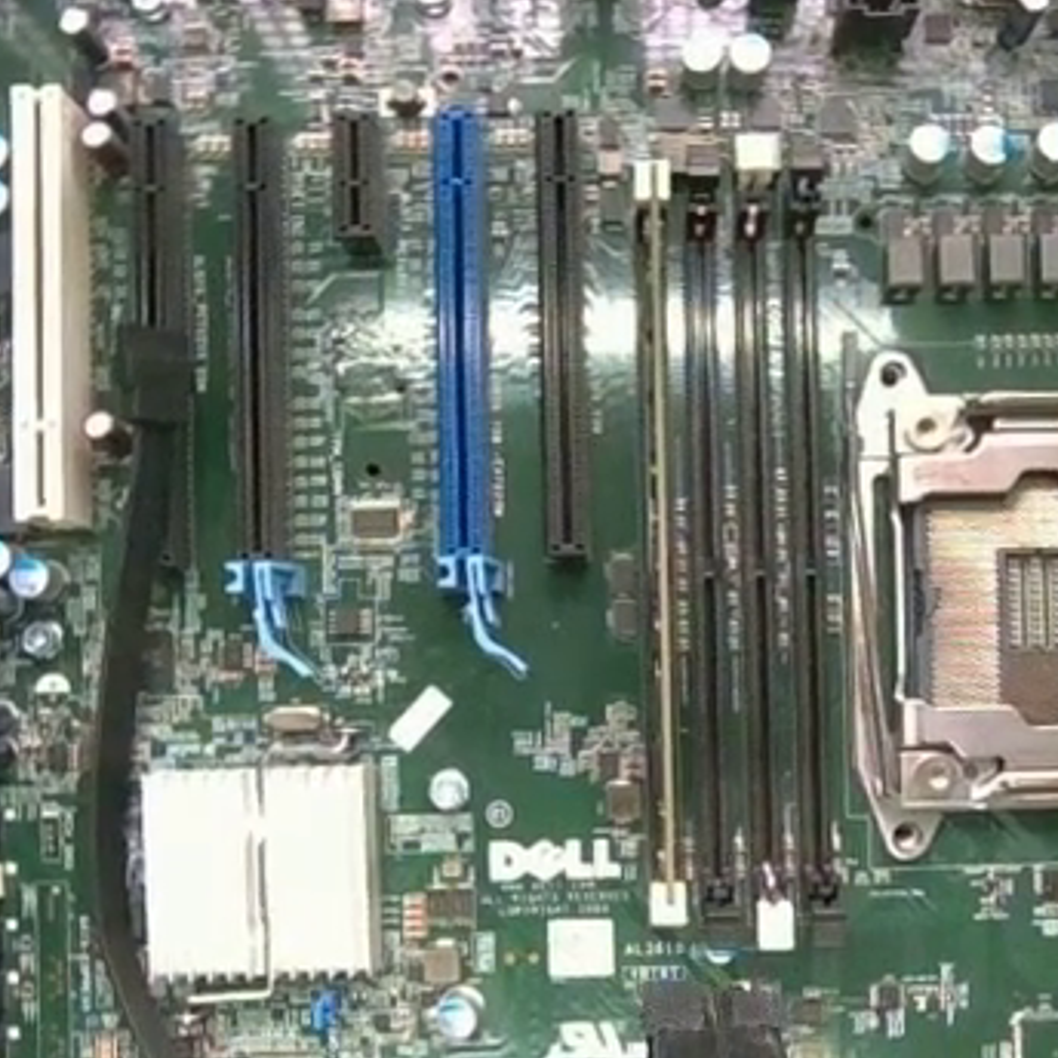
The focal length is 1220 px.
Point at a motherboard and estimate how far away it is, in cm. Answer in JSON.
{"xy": [748, 552], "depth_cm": 24.5}
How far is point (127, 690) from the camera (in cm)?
24.1
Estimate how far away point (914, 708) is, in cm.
24.3
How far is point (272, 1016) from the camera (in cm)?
24.6
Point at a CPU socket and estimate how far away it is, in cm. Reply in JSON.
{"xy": [1034, 592], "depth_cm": 24.8}
